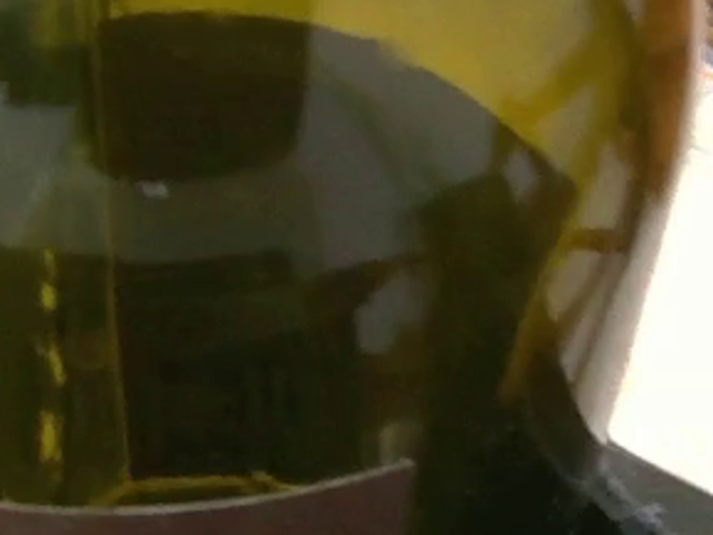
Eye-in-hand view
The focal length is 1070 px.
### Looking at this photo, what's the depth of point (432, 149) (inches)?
2.4 in

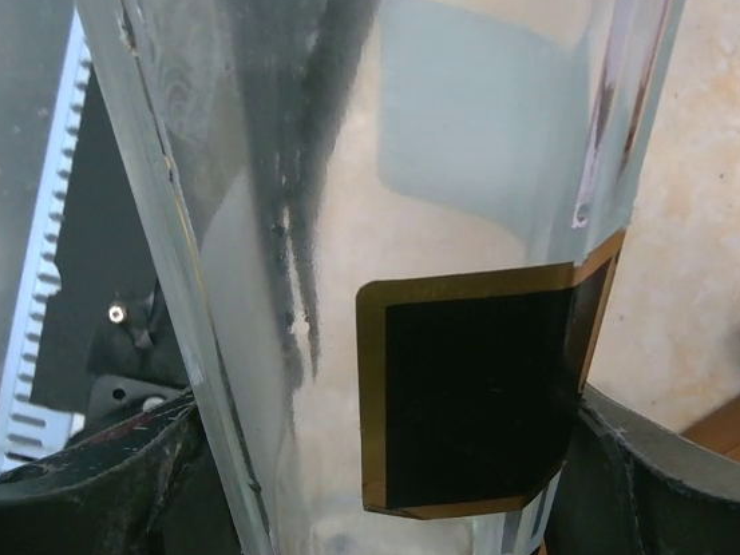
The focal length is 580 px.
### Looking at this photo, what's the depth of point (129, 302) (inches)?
11.9 in

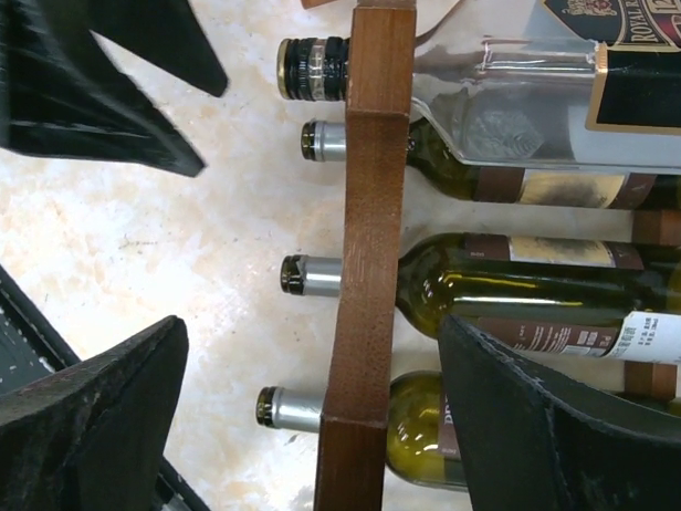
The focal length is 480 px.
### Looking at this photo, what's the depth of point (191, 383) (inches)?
14.5 in

